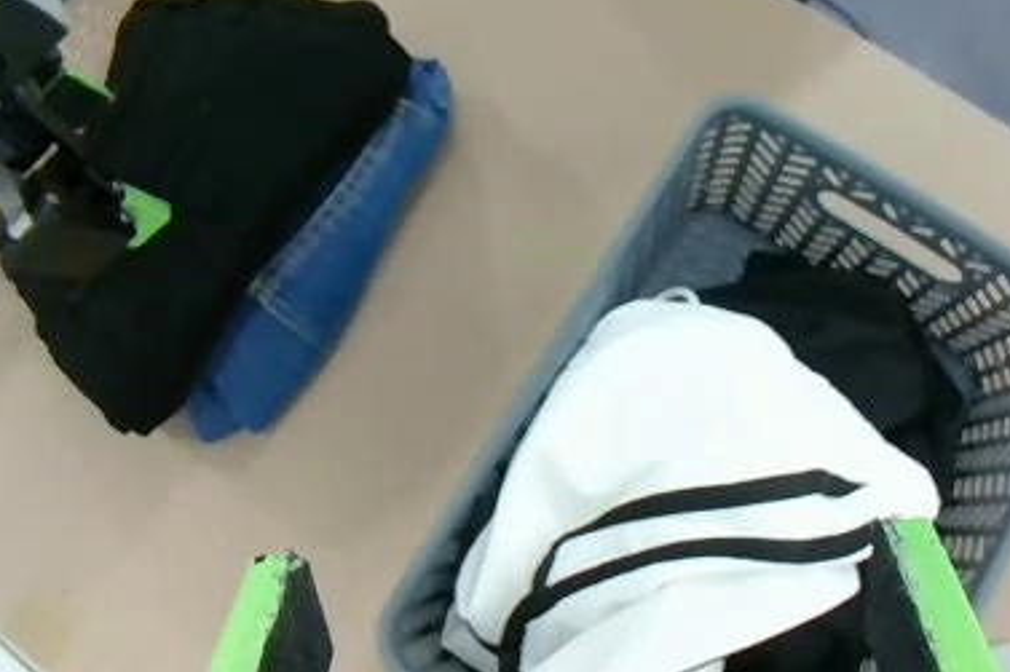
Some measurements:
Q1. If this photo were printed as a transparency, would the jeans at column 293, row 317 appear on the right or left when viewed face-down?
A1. right

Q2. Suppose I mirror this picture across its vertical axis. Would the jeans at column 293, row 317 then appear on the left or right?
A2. right

